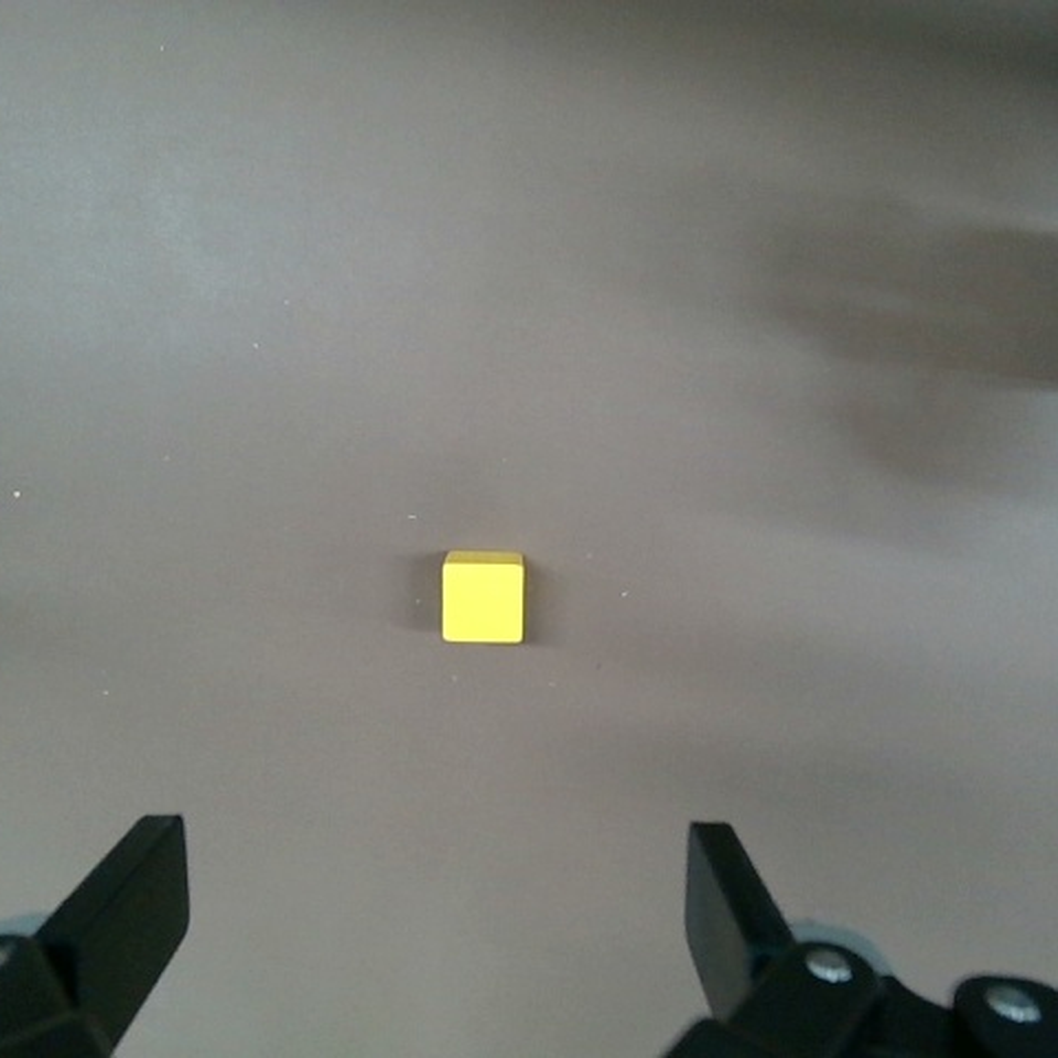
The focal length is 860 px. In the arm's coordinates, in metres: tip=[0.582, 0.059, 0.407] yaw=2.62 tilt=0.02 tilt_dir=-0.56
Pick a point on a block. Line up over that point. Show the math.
Block: at (483, 583)
Where the gripper would land: (489, 561)
Offset right in the picture ≈ -0.004 m
Offset up in the picture ≈ -0.013 m
Picture right, in the arm's axes = (cos(yaw), sin(yaw)) = (cos(2.62), sin(2.62)) = (-0.867, 0.498)
Picture up, in the arm's axes = (-sin(yaw), cos(yaw)) = (-0.498, -0.867)
Move = offset right · picture right + offset up · picture up = -0.004 · (-0.867, 0.498) + (-0.013) · (-0.498, -0.867) = (0.010, 0.009) m
New position = tip + move = (0.582, 0.059) + (0.010, 0.009) = (0.592, 0.068) m
Length of the move = √(0.010² + 0.009²) = 0.013 m
Lined up before the move (within 0.02 m)? 0.013 < 0.02, so yes
